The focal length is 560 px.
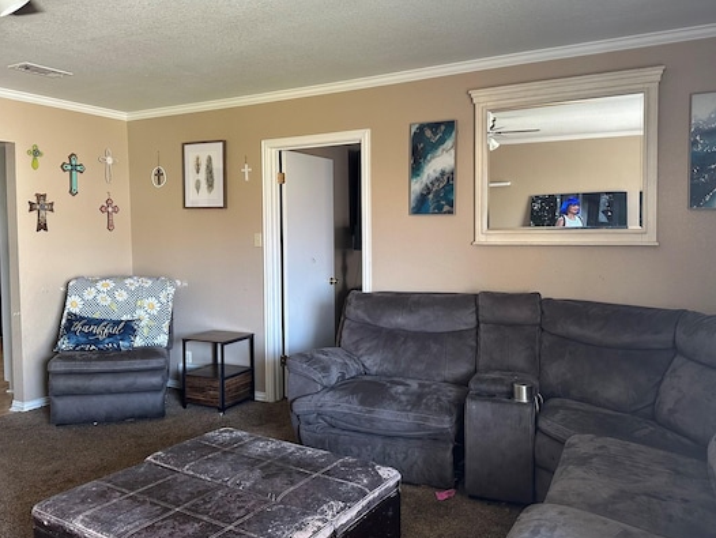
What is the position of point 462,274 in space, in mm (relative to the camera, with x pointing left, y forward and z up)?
(-688, 3779, -34)

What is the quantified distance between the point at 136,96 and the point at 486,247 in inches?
115

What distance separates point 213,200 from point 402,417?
103 inches

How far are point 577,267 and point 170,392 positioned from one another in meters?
3.39

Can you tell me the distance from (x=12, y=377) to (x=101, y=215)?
1.50m

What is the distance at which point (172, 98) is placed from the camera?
4.45 metres

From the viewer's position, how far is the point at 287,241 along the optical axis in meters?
4.58

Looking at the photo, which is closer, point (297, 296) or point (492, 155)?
point (492, 155)

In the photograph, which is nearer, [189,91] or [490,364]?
[490,364]

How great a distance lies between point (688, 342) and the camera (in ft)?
9.04

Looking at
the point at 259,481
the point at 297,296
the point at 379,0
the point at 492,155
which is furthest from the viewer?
the point at 297,296

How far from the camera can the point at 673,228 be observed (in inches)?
126

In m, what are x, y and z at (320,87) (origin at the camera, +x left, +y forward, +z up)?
(0.28, 4.13, 1.34)

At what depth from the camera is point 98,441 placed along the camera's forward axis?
3664 mm

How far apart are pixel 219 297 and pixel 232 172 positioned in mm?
1052

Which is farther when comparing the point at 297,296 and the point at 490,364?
the point at 297,296

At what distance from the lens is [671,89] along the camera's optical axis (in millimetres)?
3162

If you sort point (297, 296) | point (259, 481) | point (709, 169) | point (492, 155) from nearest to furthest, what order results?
point (259, 481), point (709, 169), point (492, 155), point (297, 296)

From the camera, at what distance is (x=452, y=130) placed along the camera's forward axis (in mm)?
3725

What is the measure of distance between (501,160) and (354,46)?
118 centimetres

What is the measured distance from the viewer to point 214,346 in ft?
14.9

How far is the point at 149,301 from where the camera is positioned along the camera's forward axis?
4.48 metres

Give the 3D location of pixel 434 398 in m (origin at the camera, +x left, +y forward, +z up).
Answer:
(-0.41, 3.09, -0.70)
